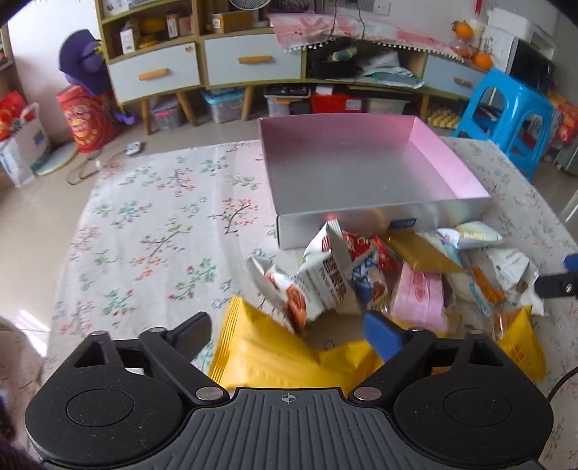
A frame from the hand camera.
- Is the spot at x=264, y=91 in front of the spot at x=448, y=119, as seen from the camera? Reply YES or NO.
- YES.
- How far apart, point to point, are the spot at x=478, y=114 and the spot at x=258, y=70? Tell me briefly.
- Estimated: 115.2 cm.
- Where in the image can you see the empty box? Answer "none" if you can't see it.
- x=361, y=221
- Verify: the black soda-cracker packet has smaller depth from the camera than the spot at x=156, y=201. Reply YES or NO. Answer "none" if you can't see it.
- none
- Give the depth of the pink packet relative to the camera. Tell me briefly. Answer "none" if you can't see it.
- Maybe 16.0 cm.
